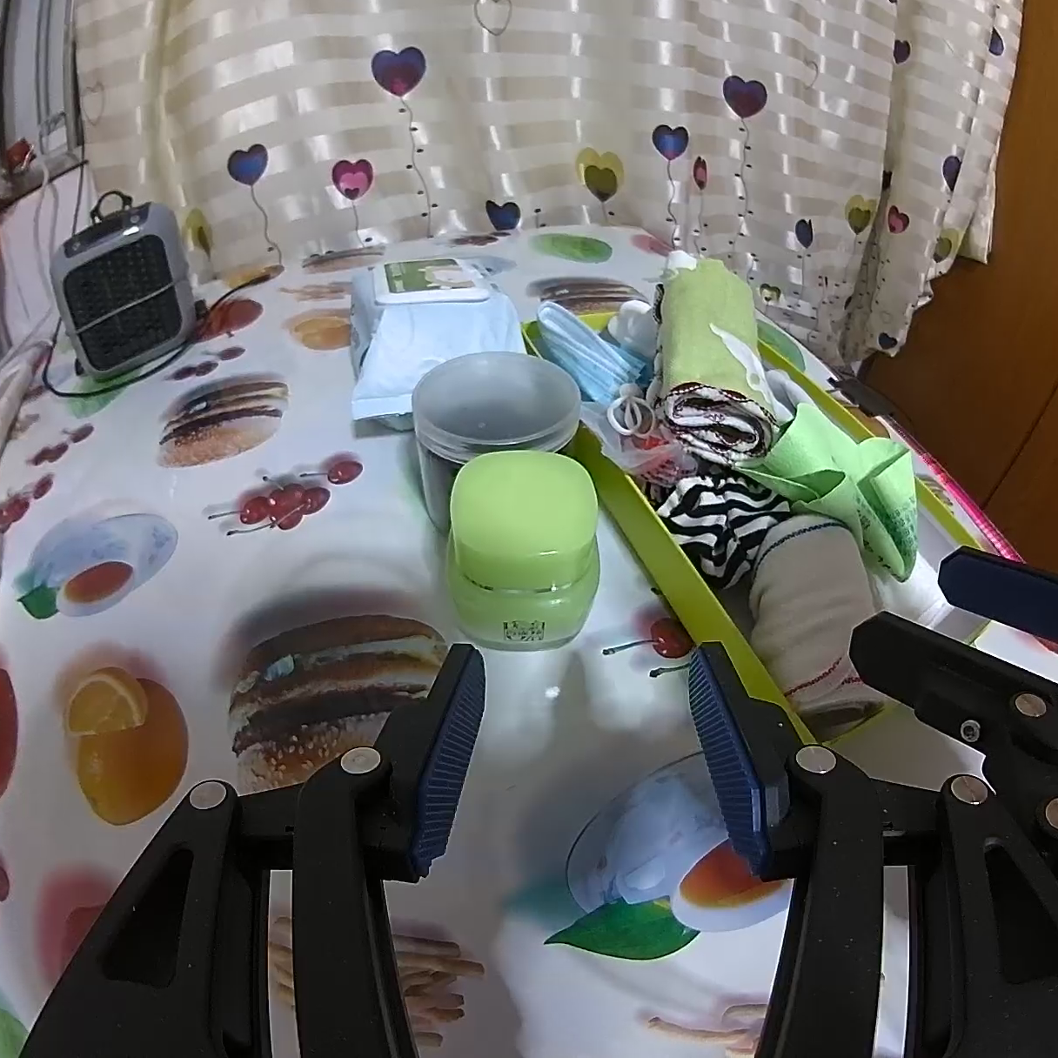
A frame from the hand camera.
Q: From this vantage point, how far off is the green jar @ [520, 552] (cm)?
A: Around 15.7 centimeters
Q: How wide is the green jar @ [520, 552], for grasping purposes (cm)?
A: Around 4.7 centimeters
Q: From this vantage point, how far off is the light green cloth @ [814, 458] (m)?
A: Around 0.197 meters
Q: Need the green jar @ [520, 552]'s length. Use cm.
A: Around 7.0 centimeters
